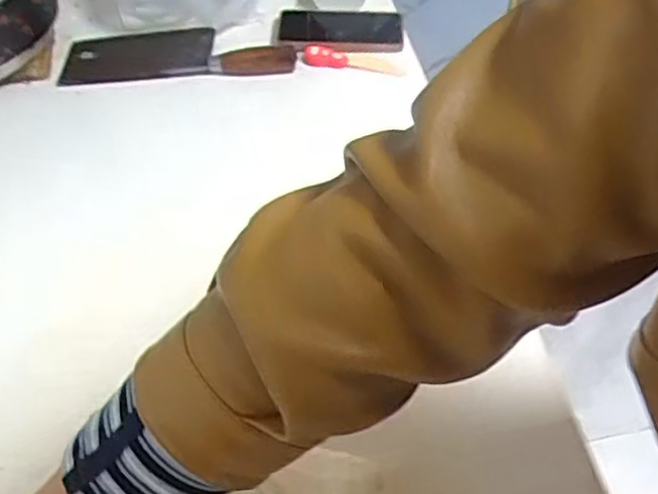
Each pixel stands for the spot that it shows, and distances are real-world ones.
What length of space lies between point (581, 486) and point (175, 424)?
1.097ft

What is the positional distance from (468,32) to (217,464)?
4.788 feet

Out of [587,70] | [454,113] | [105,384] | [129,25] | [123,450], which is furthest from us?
[129,25]

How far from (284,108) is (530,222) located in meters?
0.765

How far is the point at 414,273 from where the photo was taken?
9.18 inches

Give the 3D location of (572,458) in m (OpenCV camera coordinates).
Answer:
(0.179, 0.155, 0.488)

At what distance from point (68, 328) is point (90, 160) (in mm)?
503

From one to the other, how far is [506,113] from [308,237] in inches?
3.26

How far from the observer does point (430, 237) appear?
0.226 meters

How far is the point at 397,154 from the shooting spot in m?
0.243

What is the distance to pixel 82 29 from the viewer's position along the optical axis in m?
0.908

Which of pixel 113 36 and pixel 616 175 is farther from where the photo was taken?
pixel 113 36

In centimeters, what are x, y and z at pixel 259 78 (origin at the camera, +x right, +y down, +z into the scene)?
(-8.7, -21.2, 84.5)

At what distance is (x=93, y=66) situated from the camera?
95.9cm

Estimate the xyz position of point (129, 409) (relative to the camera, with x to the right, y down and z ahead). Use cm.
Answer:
(-8.5, 7.0, 29.0)

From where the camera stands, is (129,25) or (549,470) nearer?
(549,470)

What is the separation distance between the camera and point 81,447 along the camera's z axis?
0.987 feet

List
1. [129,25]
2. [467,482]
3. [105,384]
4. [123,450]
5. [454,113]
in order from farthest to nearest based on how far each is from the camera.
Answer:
1. [129,25]
2. [105,384]
3. [467,482]
4. [123,450]
5. [454,113]

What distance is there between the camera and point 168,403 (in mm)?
279

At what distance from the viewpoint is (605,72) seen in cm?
20.4

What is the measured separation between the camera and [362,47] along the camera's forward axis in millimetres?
836

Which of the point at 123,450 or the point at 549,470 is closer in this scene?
the point at 123,450

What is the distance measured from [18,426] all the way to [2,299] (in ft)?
0.428
